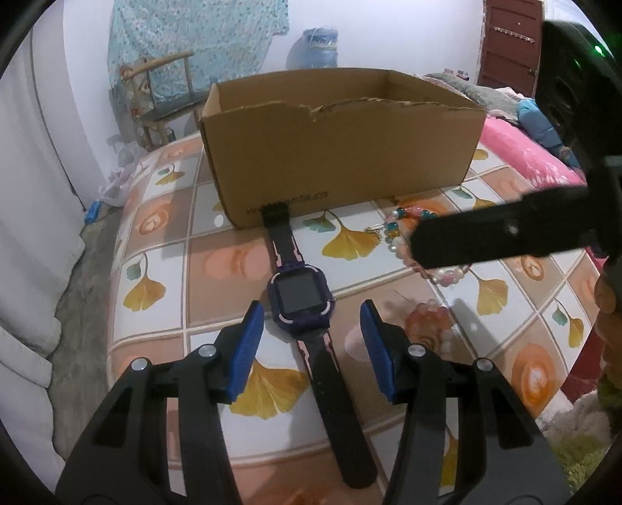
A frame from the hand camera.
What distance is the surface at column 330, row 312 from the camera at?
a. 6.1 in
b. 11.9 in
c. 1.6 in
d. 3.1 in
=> a. 6.1 in
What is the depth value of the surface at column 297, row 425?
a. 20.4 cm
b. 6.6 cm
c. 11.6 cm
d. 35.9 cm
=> c. 11.6 cm
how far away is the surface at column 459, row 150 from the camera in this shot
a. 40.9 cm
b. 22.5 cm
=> b. 22.5 cm
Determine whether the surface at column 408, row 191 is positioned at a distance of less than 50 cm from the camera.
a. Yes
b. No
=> a. Yes
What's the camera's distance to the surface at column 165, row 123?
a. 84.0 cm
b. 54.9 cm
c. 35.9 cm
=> a. 84.0 cm
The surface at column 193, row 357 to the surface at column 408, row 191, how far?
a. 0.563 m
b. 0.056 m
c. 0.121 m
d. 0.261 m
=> d. 0.261 m
